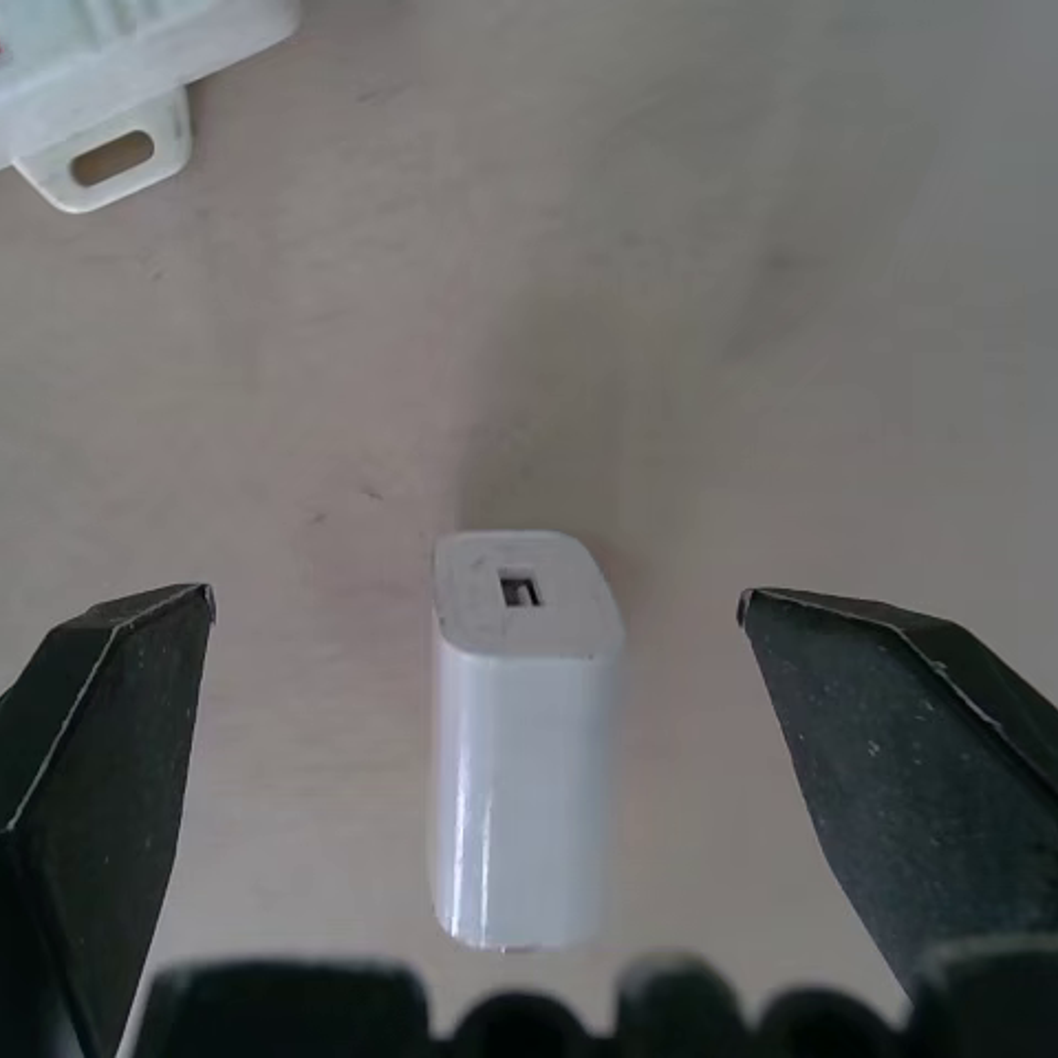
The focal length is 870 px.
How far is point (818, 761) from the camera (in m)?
0.088
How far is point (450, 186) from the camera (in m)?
0.108
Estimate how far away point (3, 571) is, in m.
0.126
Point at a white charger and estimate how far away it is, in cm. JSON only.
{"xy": [527, 726], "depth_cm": 10.4}
